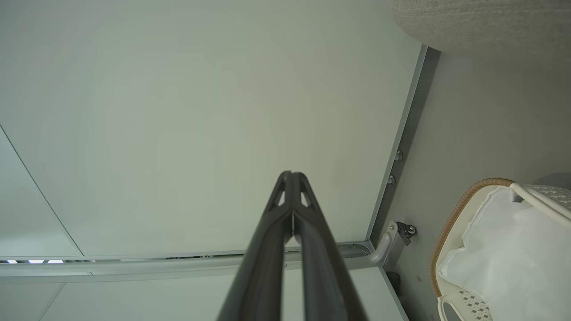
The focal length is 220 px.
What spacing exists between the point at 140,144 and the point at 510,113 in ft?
2.946

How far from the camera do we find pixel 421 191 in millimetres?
694

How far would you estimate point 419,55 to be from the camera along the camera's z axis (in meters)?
0.578

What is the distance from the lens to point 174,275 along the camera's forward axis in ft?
2.498

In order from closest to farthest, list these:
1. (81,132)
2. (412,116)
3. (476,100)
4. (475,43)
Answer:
(475,43), (476,100), (81,132), (412,116)

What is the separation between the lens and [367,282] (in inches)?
29.76

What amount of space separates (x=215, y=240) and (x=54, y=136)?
60.1 cm

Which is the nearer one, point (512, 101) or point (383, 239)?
point (512, 101)

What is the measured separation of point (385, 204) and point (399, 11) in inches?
30.55

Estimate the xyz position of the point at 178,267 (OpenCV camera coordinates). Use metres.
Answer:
(-0.391, 0.394, 0.794)

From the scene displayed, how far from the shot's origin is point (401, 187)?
0.798 metres

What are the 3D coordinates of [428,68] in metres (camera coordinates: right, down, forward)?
(0.427, -0.272, 0.640)

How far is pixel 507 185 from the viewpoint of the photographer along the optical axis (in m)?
0.300

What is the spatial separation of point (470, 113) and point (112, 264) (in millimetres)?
1217

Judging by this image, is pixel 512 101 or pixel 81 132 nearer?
pixel 512 101

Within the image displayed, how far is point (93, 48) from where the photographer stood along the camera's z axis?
49.8 centimetres

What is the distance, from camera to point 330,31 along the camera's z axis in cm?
53.7

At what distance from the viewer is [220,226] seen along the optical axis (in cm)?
82.0

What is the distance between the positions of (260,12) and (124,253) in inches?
38.80

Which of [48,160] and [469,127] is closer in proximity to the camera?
[469,127]

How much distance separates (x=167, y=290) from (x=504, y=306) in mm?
877

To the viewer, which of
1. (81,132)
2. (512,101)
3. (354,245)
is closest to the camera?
(512,101)

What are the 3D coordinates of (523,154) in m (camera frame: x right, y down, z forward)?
(0.458, -0.010, 0.400)
